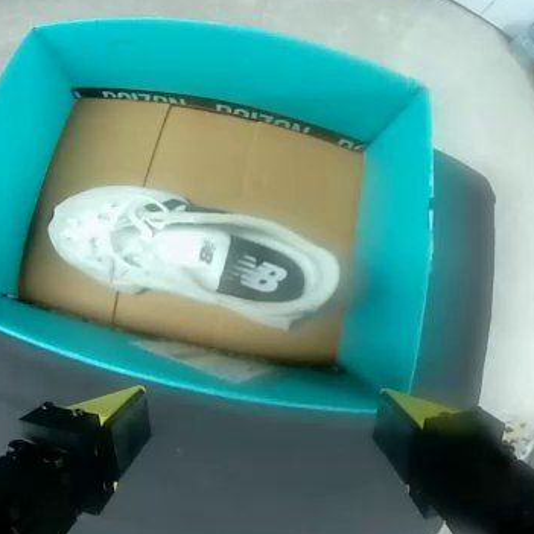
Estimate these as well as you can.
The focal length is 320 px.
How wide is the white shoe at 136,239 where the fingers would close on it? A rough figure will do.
Around 71 millimeters
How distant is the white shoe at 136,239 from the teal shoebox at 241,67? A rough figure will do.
Around 193 millimeters
